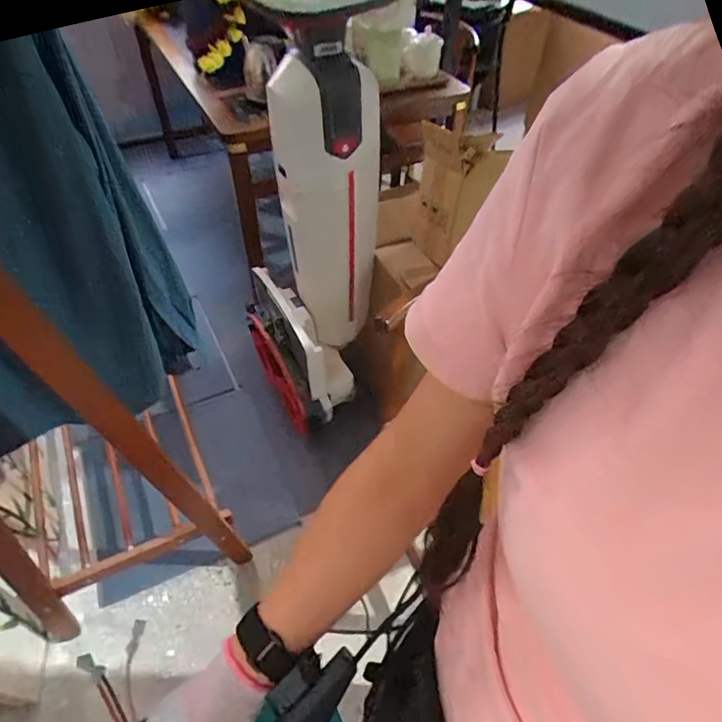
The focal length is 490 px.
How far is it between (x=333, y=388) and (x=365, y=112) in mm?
751

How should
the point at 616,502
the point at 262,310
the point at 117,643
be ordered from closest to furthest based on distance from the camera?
1. the point at 616,502
2. the point at 117,643
3. the point at 262,310

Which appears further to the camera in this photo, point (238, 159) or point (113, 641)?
point (238, 159)

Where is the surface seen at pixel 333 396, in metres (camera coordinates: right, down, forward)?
(-0.082, 0.106, 1.482)

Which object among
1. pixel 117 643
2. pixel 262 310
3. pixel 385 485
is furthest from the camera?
pixel 262 310

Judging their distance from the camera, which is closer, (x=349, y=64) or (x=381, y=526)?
(x=381, y=526)

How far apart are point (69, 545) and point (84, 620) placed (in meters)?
0.208

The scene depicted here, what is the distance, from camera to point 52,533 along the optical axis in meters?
1.279

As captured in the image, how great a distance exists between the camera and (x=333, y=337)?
144.8 cm

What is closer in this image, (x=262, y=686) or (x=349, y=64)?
(x=262, y=686)

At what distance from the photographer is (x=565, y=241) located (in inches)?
6.90

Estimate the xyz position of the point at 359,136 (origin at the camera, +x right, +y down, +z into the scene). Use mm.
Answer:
(-4, -501, 1101)

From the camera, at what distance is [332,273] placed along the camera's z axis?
1450 mm

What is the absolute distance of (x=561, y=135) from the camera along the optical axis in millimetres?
180

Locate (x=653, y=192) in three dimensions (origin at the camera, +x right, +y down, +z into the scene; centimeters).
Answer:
(9.6, -5.6, 16.2)

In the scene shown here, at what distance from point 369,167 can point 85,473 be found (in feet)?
3.825

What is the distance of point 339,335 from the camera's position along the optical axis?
4.785 feet

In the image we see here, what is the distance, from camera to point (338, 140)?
40.52 inches

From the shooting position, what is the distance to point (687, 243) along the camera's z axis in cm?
16.3

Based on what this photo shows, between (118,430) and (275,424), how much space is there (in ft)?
2.536

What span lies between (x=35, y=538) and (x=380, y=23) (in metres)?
1.545

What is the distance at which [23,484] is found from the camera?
4.022 feet

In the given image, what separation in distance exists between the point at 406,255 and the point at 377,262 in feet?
0.342
